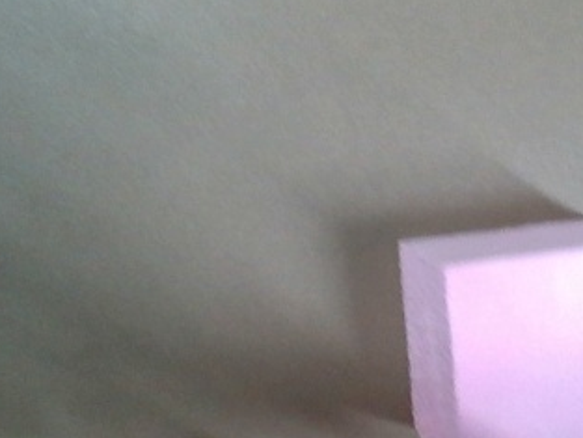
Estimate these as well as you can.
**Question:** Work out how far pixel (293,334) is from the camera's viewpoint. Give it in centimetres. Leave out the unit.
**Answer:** 21.7

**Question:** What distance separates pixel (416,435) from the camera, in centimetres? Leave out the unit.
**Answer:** 21.8

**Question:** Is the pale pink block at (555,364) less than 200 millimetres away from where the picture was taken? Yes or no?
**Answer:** Yes.

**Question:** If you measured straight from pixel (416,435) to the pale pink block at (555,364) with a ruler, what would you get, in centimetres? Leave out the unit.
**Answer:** 7.5

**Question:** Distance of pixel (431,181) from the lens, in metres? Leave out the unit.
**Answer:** 0.214

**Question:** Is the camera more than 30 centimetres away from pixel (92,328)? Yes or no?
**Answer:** No.

